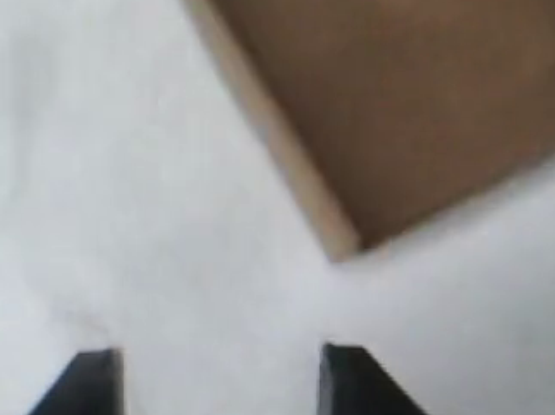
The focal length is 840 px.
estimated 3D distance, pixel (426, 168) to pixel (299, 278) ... 56 millimeters
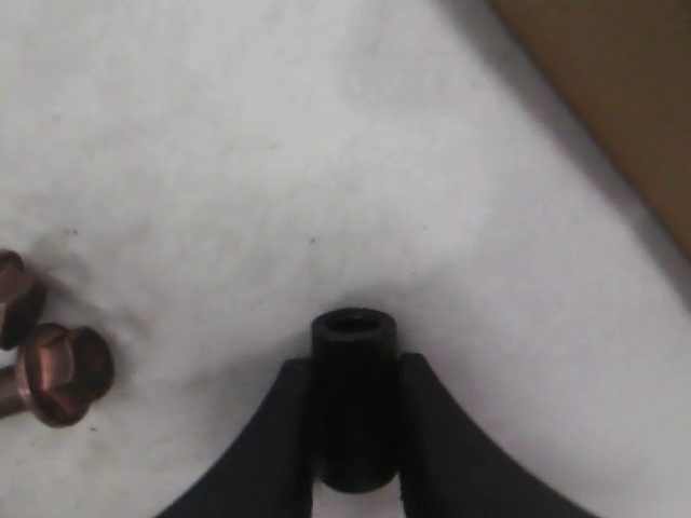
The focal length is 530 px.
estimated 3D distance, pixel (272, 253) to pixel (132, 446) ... 55 millimeters
